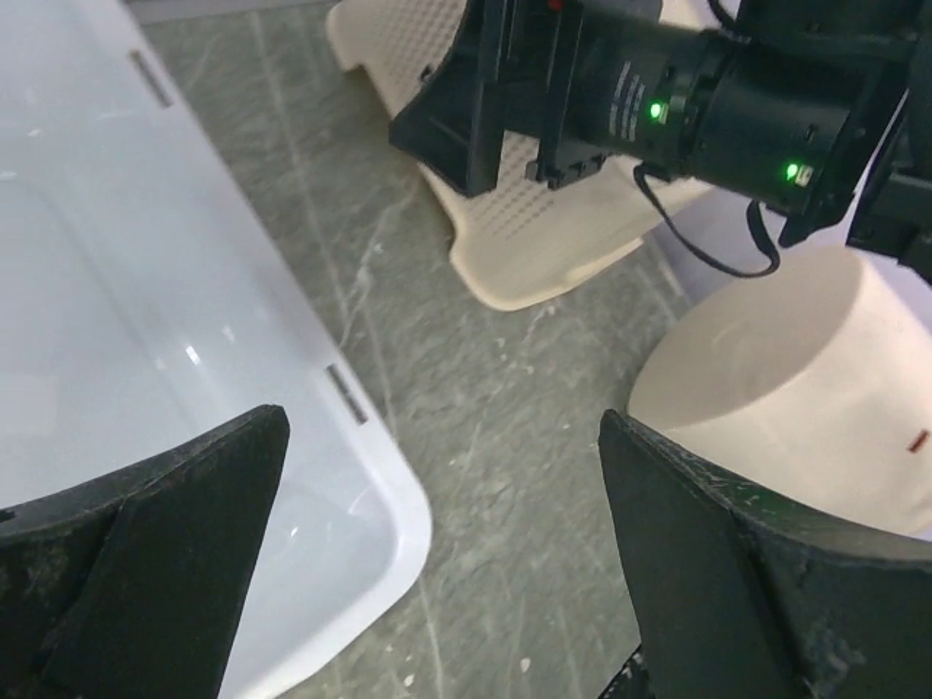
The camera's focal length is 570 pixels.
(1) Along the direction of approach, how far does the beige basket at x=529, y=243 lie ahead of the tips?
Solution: 0.309 meters
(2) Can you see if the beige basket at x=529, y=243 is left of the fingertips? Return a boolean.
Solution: false
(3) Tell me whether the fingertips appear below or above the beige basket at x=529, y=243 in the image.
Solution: below
